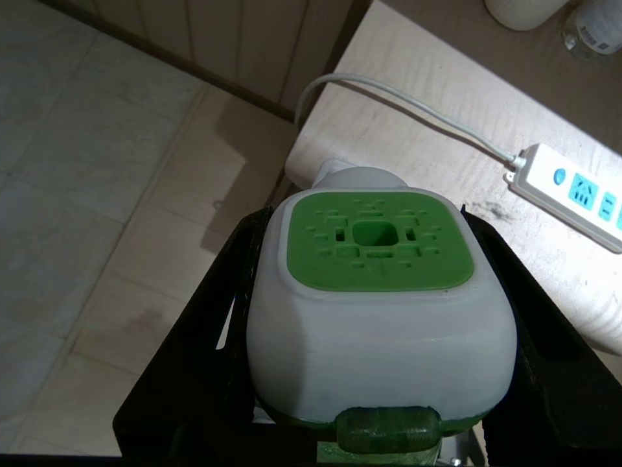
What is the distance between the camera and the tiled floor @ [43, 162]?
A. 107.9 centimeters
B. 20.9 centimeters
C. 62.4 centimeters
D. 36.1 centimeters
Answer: A. 107.9 centimeters
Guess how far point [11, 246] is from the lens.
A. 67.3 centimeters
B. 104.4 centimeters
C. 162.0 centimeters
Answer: B. 104.4 centimeters
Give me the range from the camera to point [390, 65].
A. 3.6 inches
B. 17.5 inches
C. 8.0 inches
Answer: B. 17.5 inches
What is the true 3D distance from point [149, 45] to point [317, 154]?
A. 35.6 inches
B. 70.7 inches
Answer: A. 35.6 inches
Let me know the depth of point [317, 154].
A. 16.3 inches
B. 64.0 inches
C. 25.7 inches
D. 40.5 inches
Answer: A. 16.3 inches
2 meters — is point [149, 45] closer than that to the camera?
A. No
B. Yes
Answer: B. Yes
